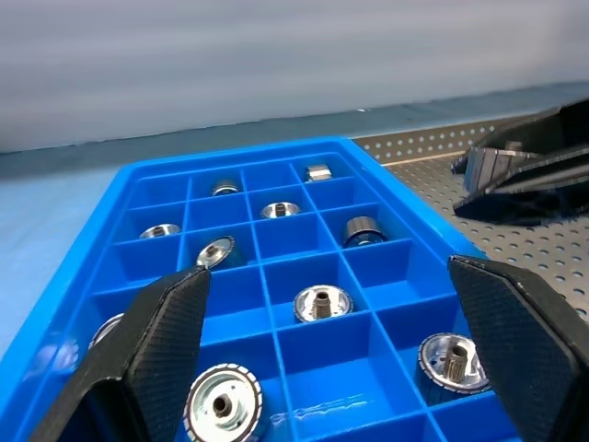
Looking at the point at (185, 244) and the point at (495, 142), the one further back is the point at (185, 244).
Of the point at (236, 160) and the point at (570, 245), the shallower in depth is the point at (570, 245).
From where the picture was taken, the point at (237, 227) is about 0.270 metres away.
